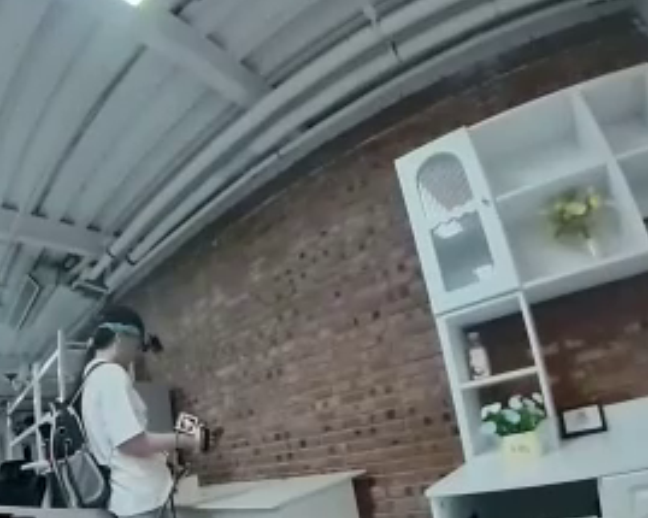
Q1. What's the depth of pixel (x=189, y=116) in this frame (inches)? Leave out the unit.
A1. 91.1

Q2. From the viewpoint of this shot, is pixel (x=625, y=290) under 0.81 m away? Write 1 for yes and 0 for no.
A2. 0

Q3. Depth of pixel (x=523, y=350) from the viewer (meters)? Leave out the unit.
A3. 1.229

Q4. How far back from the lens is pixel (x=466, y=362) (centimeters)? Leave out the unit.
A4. 118.9

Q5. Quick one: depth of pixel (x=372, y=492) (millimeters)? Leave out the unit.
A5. 1407

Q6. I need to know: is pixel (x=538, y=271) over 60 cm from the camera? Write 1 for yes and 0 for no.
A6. 1

